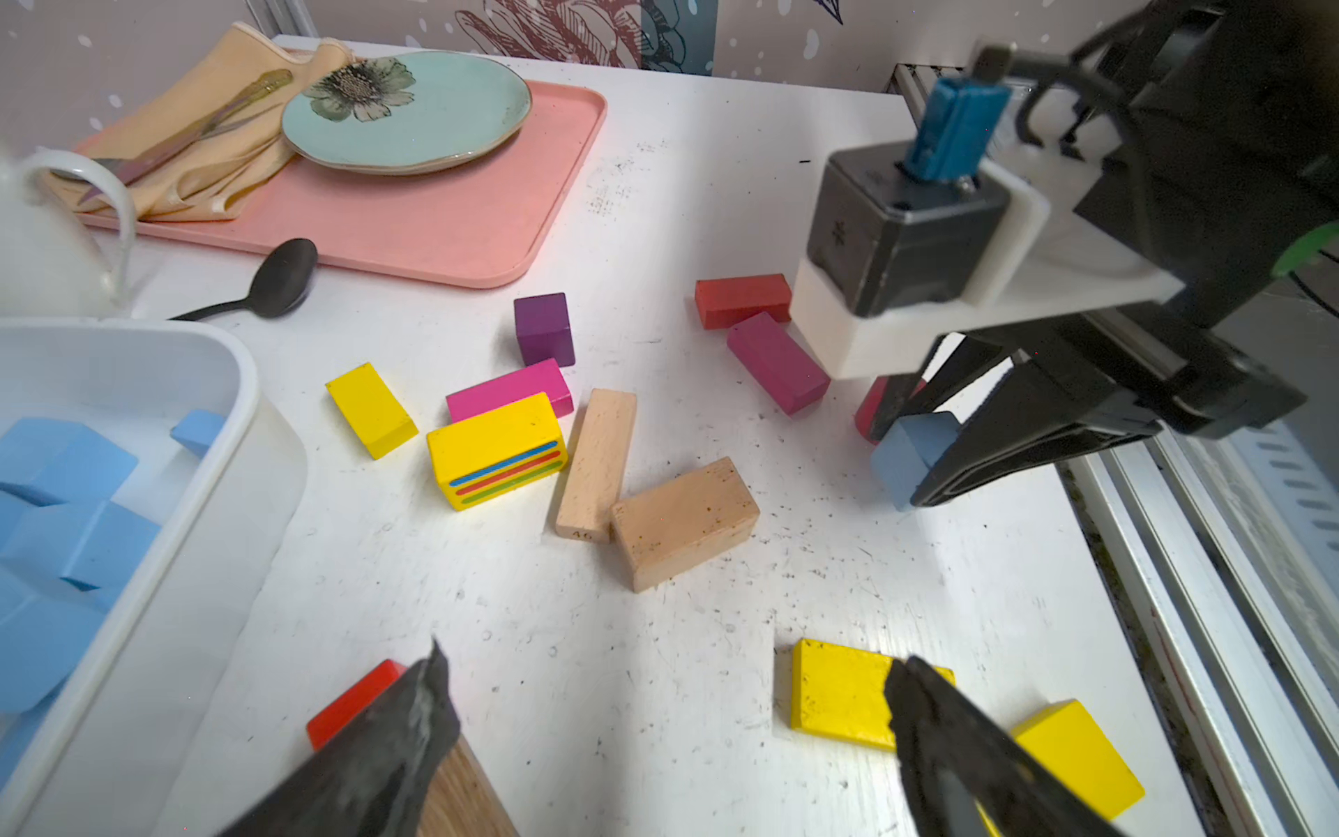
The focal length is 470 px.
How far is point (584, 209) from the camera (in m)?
0.371
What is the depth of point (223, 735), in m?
0.177
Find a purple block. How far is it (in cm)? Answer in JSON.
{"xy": [541, 312], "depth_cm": 26.6}
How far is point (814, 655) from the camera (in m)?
0.186
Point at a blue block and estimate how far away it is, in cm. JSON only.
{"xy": [197, 431], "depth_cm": 21.3}
